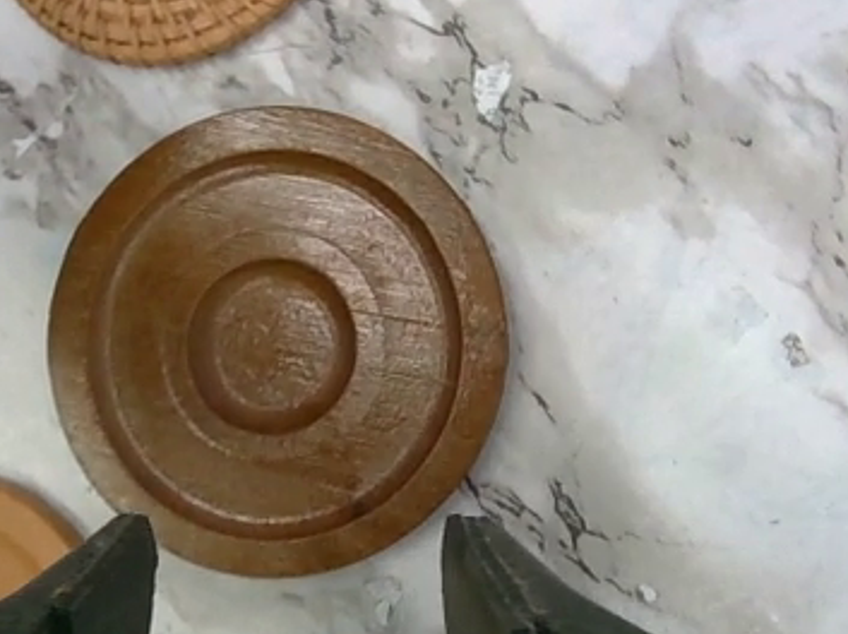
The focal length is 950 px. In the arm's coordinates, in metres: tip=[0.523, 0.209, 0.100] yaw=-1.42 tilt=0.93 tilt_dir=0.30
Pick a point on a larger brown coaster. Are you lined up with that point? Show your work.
Larger brown coaster: at (279, 320)
Spot straight below the gripper: (364, 506)
Offset right in the picture ≈ -0.021 m
Offset up in the picture ≈ 0.044 m
Picture right, in the arm's axes = (cos(yaw), sin(yaw)) = (cos(-1.42), sin(-1.42)) = (0.150, -0.989)
Picture up, in the arm's axes = (-sin(yaw), cos(yaw)) = (0.989, 0.150)
Move = offset right · picture right + offset up · picture up = -0.021 · (0.150, -0.989) + 0.044 · (0.989, 0.150) = (0.040, 0.027) m
New position = tip + move = (0.523, 0.209) + (0.040, 0.027) = (0.563, 0.236) m
Length of the move = √(0.040² + 0.027²) = 0.048 m
Lined up (within 0.02 m)? 0.048 ≥ 0.02, so no
